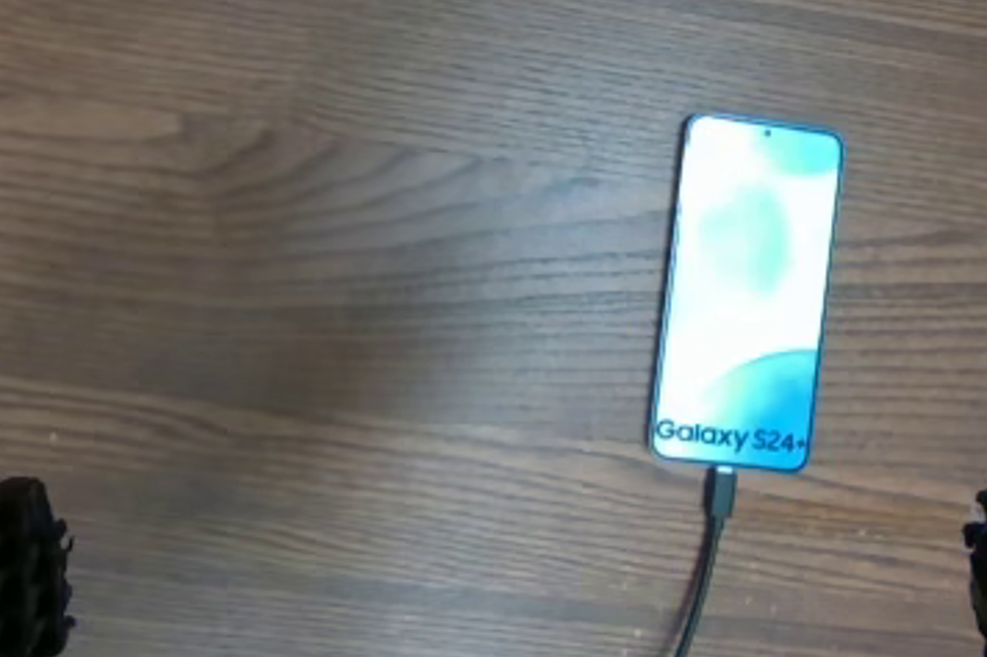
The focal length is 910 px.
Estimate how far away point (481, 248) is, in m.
0.406
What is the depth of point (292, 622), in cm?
39.4
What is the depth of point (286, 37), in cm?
39.9
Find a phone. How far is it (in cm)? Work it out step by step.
Pixel: (755, 217)
Edge pixels: (727, 463), (765, 124)
Size in pixels = √((765 - 727)² + (463 - 124)²) = 341 px
Physical size ≈ 15.5 cm
Depth = focal length × physical size / size in pixels = 910 × 15.5 / 341 = 41.4 cm
